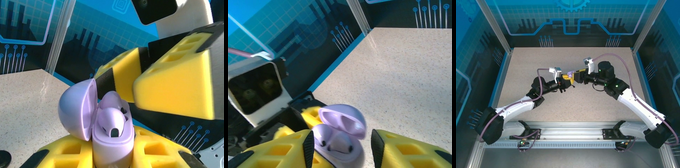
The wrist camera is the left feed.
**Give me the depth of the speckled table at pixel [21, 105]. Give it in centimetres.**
48.0 cm

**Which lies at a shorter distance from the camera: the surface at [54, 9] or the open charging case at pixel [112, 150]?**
The open charging case at pixel [112, 150]

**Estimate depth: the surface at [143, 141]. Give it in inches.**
2.7 in

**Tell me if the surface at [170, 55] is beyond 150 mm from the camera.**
No

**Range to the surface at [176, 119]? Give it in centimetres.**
67.2 cm

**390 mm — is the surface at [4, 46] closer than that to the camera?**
No

